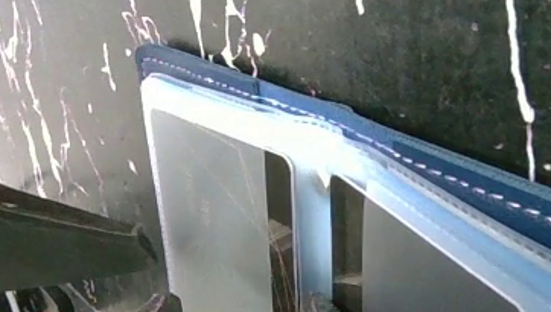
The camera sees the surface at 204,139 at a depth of six inches.
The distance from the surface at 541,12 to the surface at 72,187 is ten inches.
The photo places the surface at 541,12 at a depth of four inches.
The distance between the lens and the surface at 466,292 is four inches.
